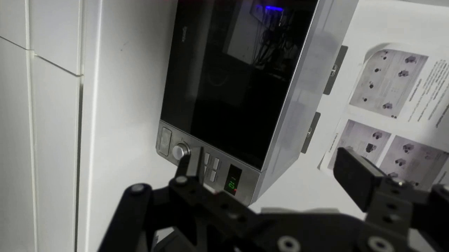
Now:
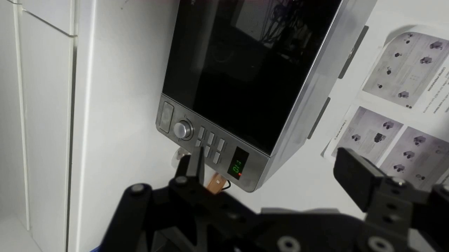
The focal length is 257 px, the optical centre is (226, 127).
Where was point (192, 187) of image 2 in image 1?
on the gripper
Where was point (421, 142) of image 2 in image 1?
[410, 149]
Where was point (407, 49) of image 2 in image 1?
[385, 64]
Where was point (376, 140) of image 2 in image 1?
[367, 150]
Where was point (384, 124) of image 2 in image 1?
[373, 135]
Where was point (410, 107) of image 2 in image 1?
[395, 117]
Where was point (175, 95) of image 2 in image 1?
[172, 121]
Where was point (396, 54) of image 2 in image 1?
[376, 70]
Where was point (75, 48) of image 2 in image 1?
[81, 85]
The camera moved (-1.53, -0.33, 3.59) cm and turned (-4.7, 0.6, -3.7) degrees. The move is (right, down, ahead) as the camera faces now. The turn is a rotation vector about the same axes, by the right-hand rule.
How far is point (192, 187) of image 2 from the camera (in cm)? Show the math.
In image 1: it moves with the camera, so can't triangulate
Estimated depth ~ 11.1 cm
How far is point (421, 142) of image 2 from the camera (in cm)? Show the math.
In image 1: (410, 149)
Lens distortion: small
Without the rotation = (410, 149) rotated by (4.7, -0.6, 3.7) degrees = (404, 139)
Shift in x = 404 - 421 = -17 px
Pixels from centre = 404 - 226 = 178 px
Depth = (focal length * move right - pixels from centre * move ahead) / shift = (257 * (-1.53) - 178 * 3.59) / (-17) = (-393.21 - 639.02) / (-17) = -1032.23 / (-17) = 60.7 cm
